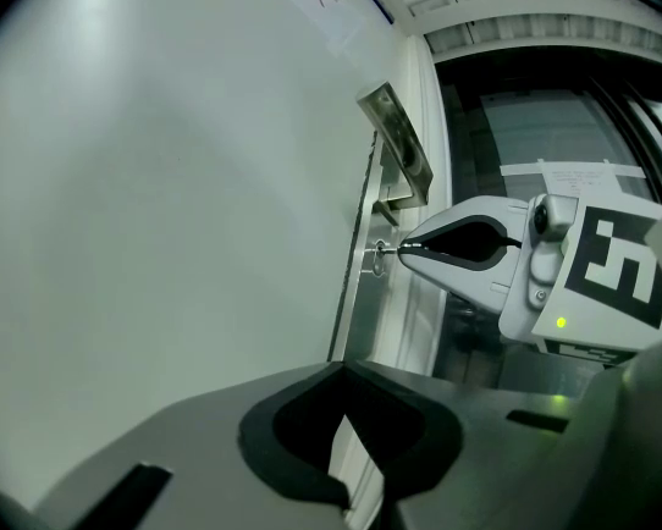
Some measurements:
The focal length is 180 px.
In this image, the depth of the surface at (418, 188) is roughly 6.4 inches.
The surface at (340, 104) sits 6.4 inches from the camera.
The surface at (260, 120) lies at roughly 4.2 inches from the camera.
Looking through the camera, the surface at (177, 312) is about 3.1 inches away.
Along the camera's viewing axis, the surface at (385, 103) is 3.7 inches out.
